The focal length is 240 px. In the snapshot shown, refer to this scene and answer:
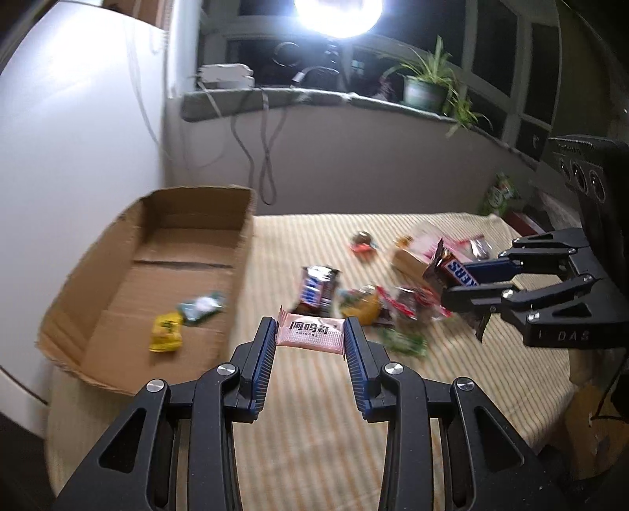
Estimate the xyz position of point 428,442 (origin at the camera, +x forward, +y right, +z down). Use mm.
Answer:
(43, 30, 46)

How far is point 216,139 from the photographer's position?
1.743 feet

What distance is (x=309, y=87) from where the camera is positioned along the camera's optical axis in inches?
22.19

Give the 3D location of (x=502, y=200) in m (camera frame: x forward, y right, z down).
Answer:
(0.731, 0.787, -0.248)

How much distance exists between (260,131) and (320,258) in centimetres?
43.0

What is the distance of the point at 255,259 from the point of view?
0.282 m

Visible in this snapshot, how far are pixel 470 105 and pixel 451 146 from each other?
0.628ft

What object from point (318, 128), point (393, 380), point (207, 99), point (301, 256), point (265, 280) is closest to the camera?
point (393, 380)

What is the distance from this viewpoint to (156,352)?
0.169 meters

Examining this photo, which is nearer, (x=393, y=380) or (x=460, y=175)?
(x=393, y=380)

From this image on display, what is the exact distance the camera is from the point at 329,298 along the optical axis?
22.7 centimetres

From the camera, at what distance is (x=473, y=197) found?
0.814 m

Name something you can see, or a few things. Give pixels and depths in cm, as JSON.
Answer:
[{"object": "striped tabletop", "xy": [314, 412], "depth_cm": 15.5}, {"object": "pink foil wafer packet", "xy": [310, 333], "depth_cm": 11.8}]

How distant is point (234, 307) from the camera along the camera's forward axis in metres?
0.210

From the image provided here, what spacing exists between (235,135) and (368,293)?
1.720 feet

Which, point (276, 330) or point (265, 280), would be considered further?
point (265, 280)

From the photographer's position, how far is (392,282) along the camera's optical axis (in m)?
0.275

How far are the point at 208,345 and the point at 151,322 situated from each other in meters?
0.068
